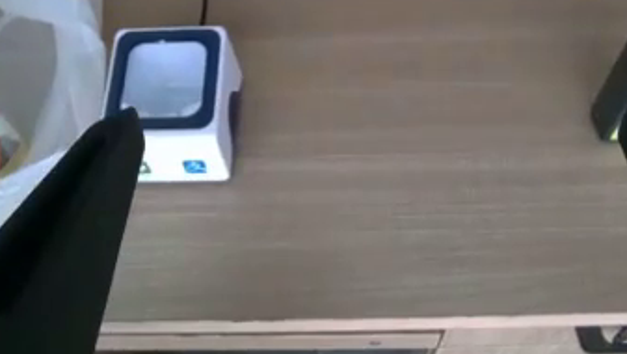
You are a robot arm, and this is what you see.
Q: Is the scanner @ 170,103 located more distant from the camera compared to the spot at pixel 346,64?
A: No.
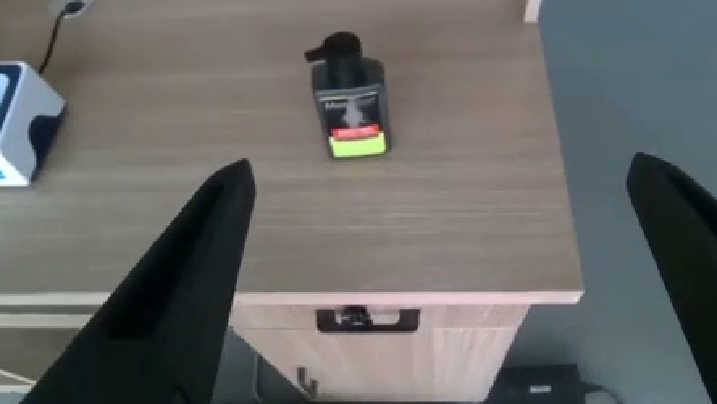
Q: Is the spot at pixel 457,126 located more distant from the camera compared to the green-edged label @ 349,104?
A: Yes.
